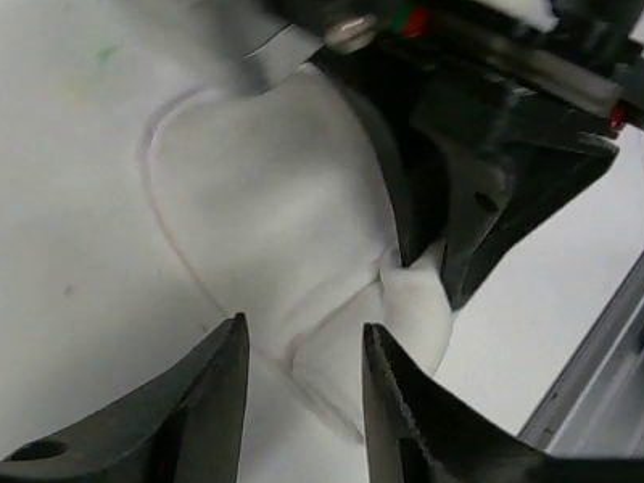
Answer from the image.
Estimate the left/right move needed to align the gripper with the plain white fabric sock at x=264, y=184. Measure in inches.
Left 0.7in.
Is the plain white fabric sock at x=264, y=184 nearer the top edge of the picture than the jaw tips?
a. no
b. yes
b
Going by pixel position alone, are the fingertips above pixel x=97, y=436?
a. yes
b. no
a
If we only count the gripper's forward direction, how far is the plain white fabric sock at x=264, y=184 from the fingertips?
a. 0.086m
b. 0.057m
a
